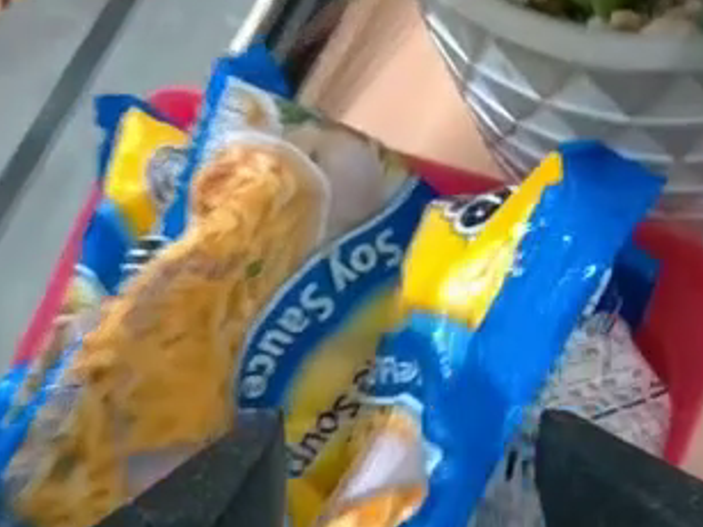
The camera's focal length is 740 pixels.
From the lens, the small red bin near 694,305 is about 16.6 centimetres away.
Comparing how far the point at 557,260 and the point at 694,257 are from the camera, the nearer is the point at 557,260.
The z-distance from the camera to the point at 147,156 is 21.2 centimetres.
